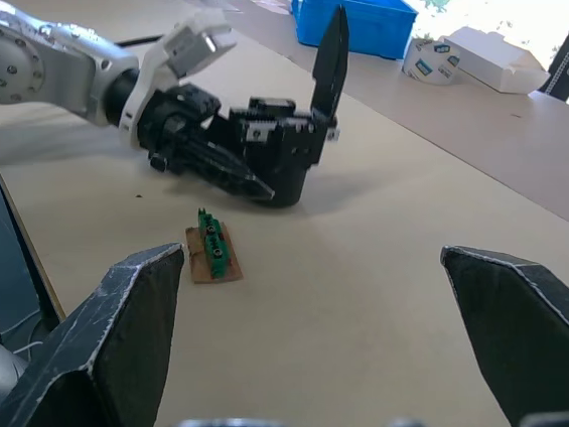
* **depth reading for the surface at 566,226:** 334 mm
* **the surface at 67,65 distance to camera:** 276 mm
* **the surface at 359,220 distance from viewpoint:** 294 mm
